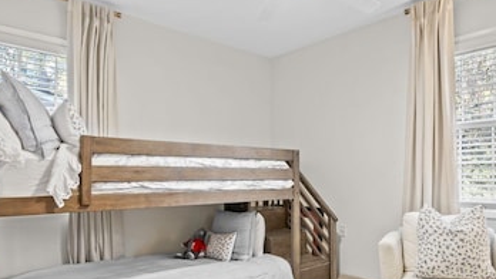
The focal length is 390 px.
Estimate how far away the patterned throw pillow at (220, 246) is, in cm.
324.1
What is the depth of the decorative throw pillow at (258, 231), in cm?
339.5
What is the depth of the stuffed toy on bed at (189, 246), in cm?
330.5
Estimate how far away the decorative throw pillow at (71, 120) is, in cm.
233.6
